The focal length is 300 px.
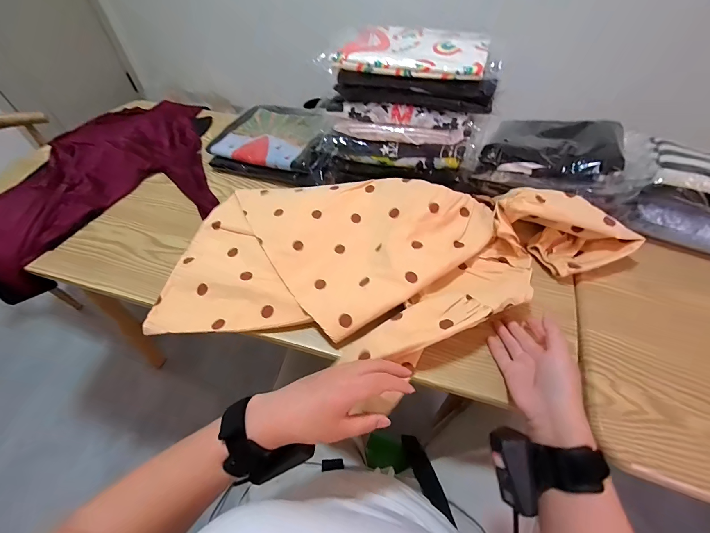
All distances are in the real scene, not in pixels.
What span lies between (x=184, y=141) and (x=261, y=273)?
47.8 cm

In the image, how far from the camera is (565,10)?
3.456 ft

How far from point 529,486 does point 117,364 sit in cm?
129.0

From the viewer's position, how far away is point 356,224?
0.532 meters

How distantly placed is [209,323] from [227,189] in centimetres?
32.2

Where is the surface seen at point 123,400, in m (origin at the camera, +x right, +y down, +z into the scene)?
(-0.812, 0.469, 1.054)

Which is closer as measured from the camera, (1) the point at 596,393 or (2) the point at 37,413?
(1) the point at 596,393

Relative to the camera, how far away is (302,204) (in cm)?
55.5

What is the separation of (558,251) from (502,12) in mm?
1160

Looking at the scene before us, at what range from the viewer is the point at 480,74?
0.421m

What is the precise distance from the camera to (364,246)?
0.501 meters

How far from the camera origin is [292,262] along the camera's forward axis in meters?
0.494

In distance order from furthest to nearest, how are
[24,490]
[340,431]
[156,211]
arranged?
[24,490]
[156,211]
[340,431]

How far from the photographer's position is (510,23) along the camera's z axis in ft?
3.783

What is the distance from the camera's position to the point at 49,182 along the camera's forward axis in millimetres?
631

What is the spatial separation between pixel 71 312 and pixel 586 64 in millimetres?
2278

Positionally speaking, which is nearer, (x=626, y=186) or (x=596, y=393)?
(x=596, y=393)

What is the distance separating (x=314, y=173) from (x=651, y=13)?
1168 millimetres

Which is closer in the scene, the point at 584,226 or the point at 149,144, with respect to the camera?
the point at 584,226

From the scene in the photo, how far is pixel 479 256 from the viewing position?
1.628ft

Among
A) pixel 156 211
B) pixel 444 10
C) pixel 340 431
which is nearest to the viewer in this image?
pixel 340 431

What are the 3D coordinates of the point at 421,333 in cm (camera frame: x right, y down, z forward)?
(8.5, 8.6, 38.5)

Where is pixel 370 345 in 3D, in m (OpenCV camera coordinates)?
(0.021, 0.105, 0.397)
